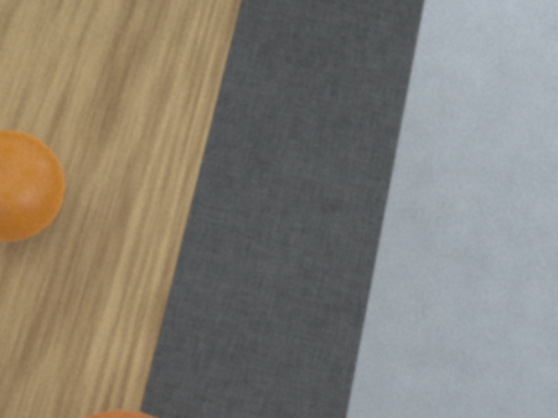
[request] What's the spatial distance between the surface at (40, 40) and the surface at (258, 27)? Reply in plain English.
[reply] I'd say 0.149 meters.
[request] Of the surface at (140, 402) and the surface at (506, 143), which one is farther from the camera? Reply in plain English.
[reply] The surface at (506, 143) is more distant.
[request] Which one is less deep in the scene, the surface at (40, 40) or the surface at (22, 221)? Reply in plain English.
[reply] Going with the surface at (22, 221).
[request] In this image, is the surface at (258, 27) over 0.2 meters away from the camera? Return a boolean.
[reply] True
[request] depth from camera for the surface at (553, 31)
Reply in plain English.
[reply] It's 1.702 meters away.
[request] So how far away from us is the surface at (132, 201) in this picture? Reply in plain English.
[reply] That's 0.468 meters.
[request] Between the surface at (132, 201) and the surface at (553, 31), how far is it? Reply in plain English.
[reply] Close to 1.467 meters.
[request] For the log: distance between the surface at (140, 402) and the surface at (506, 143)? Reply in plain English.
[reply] They're about 1.289 meters apart.
